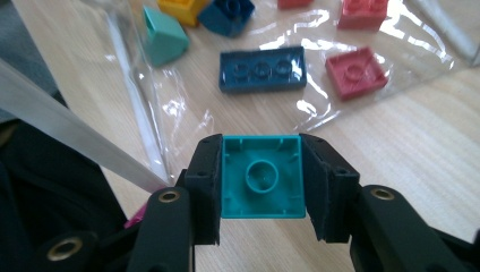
> Please work out how wide the blue brick at [262, 70] is. (in cm)
3.2 cm
> how long the blue brick at [262, 70] in real life
(in cm)
6.4 cm
> Please work out how wide the red block at [356, 73] is. (in cm)
3.4 cm
